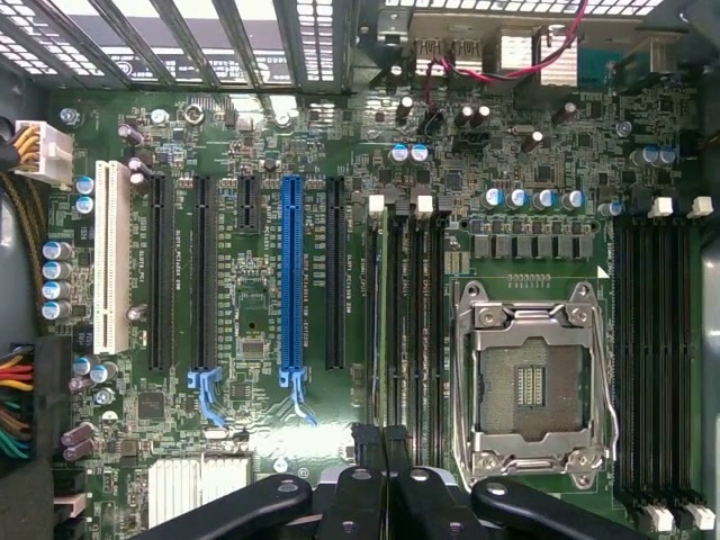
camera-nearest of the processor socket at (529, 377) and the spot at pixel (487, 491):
The spot at pixel (487, 491).
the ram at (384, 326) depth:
21 cm.
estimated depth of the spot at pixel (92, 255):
21 cm.
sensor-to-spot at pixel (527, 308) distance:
22 cm.
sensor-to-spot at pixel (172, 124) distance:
21 cm.
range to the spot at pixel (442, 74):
20 cm.
